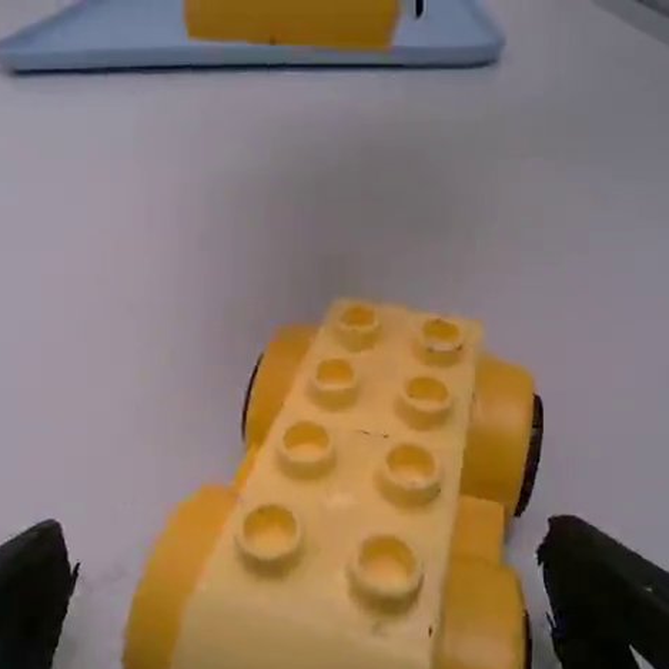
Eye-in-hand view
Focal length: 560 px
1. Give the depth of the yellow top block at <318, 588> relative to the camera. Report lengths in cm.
I'd say 7.3 centimeters.
